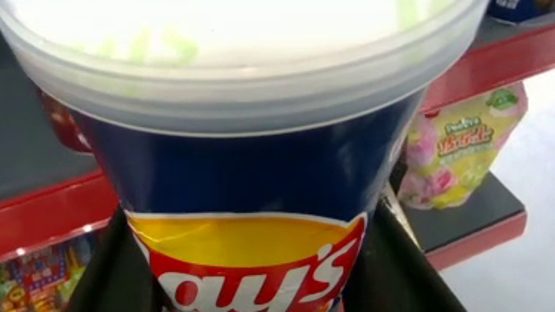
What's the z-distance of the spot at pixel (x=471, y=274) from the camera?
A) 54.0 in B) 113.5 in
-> A
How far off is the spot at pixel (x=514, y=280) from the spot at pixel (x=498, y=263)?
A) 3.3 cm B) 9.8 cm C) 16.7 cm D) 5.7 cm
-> D
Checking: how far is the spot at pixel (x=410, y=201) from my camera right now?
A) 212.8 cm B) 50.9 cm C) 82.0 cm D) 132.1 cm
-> C
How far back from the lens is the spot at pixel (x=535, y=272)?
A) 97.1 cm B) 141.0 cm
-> B
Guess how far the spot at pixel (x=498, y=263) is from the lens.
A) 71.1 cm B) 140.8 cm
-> B
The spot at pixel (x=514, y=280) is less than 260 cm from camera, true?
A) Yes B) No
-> A
